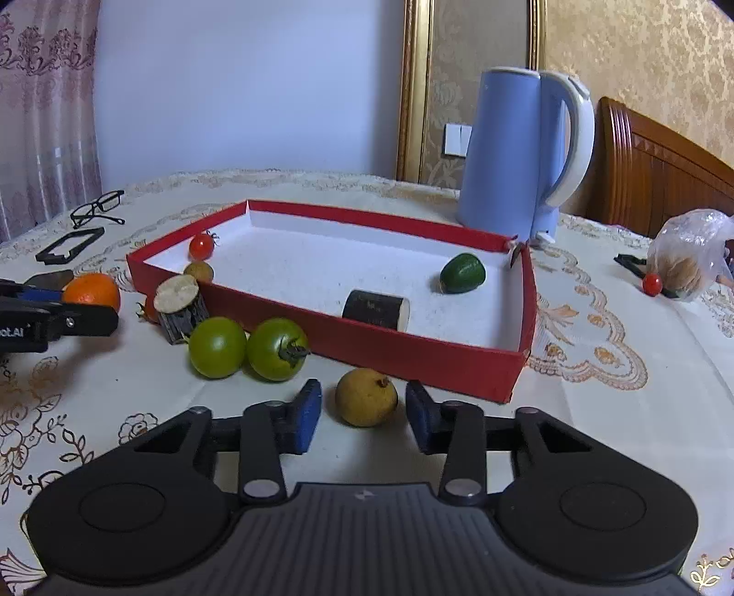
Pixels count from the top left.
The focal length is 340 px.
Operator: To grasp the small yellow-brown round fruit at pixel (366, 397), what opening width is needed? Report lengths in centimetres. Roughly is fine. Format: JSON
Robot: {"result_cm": 3}
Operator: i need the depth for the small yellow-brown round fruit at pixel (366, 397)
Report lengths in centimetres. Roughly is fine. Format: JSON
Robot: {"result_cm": 15}
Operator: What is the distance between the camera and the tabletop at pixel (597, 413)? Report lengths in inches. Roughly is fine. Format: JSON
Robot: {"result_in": 6}
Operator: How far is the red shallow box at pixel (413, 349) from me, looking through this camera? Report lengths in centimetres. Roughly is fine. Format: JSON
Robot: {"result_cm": 17}
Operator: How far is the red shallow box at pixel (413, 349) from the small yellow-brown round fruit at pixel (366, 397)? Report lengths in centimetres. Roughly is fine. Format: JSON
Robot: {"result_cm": 4}
